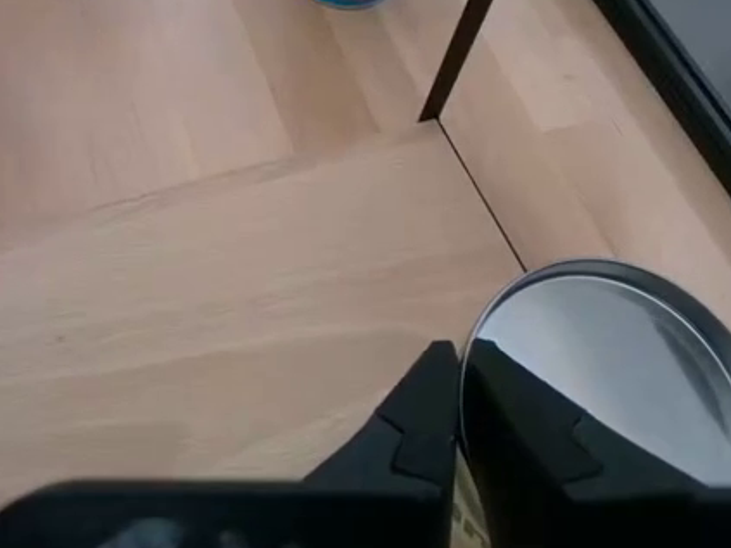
which is nearer, the point at <156, 227> or the point at <292, 149>
Answer in a sentence.

The point at <156, 227> is nearer the lens.

How much farther from the viewer is the point at <341, 133> than the point at <603, 488>? Report lengths in centimetres. No need to be exact. Answer in a sentence.

Depth difference is 24 centimeters.

Estimate the camera's range to the point at <47, 529>. Report lengths in centimetres. No need to be exact. Answer in a sentence.

Its depth is about 4 centimeters.

What is the depth value of the point at <481, 52>? Report lengths in centimetres. No need to be exact. Tell me briefly.

Close to 34 centimeters.

Say the depth of the point at <97, 178>. Report lengths in centimetres. No need to be exact. Tell me briefly.

Looks like 27 centimeters.

